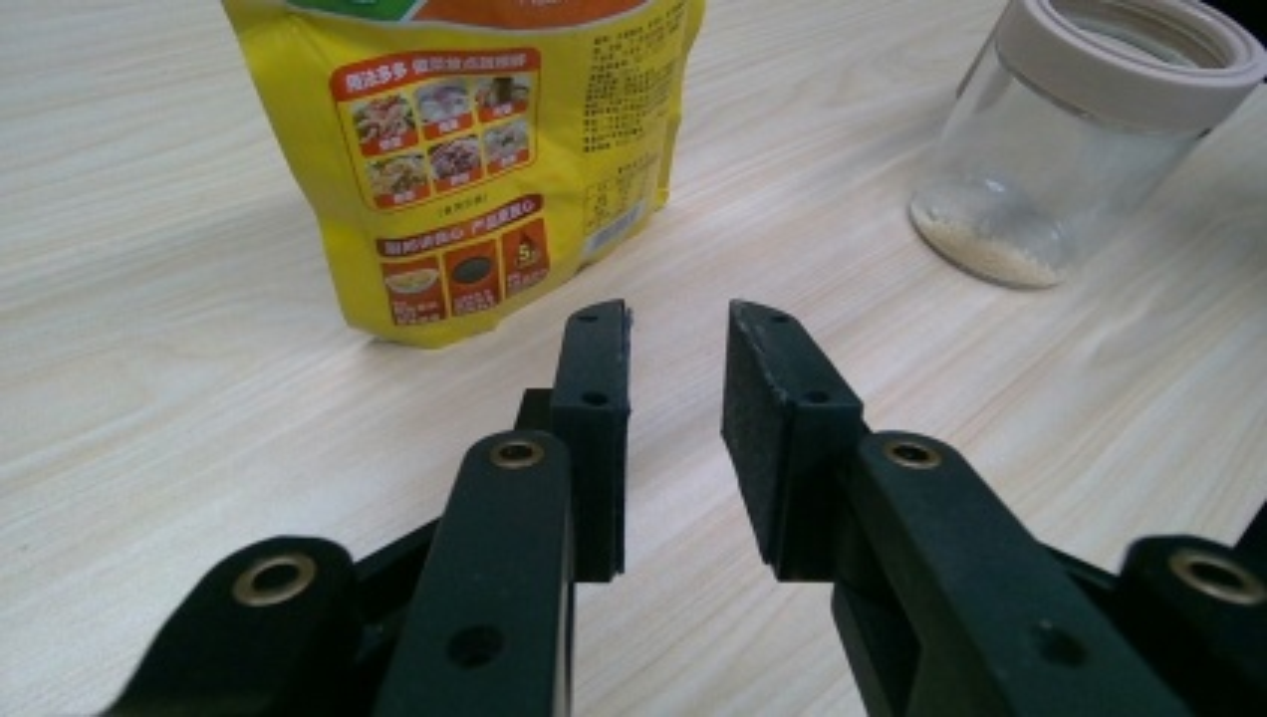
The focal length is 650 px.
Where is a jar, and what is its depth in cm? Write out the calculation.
Pixel: (1083, 135)
Opposite edges: (990, 40), (1147, 196)
Apparent span = √((1147 − 990)² + (196 − 40)²) = 221 px
Real span ≈ 8.1 cm
Distance from the camera = focal length × real span ÷ apparent span = 650 × 8.1 ÷ 221 = 23.8 cm
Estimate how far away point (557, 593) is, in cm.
5.6
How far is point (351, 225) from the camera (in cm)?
17.2
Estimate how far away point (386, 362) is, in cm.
21.0
